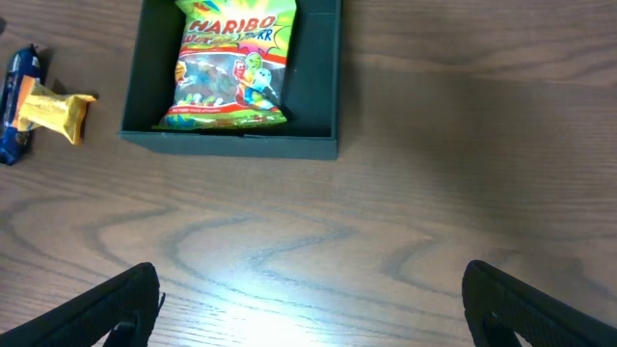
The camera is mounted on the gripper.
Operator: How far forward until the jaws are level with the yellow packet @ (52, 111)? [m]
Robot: 0.269 m
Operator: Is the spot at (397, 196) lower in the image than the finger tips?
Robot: no
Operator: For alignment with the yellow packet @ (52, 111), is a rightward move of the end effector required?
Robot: no
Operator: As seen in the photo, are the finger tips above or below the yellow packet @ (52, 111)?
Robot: below
